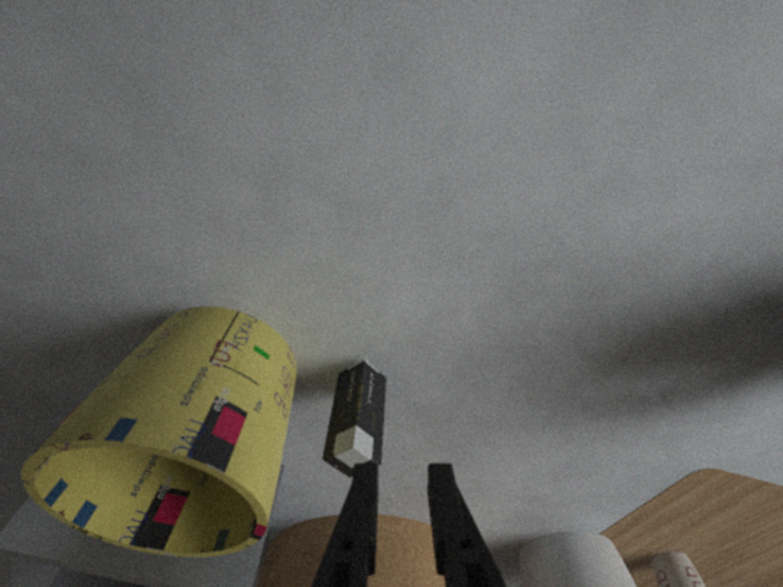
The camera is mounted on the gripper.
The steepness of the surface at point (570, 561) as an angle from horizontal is 83°.
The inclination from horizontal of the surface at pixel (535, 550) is 80°.
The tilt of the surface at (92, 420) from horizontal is 87°.
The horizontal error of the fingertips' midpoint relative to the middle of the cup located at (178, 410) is 0.104 m.
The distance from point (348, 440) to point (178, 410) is 0.067 m.
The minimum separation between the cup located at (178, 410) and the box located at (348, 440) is 0.017 m.
